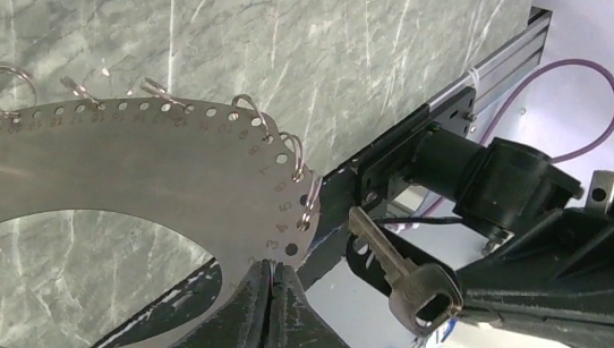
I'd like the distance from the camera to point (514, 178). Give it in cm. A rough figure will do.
43 centimetres or so.

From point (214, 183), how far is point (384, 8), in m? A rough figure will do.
About 0.27 metres apart.

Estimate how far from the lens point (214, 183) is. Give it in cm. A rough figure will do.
About 17 centimetres from the camera.

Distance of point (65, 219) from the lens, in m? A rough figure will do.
It's roughly 0.26 metres from the lens.

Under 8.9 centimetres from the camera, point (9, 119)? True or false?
False

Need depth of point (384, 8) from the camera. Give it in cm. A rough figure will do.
It's about 39 centimetres away.

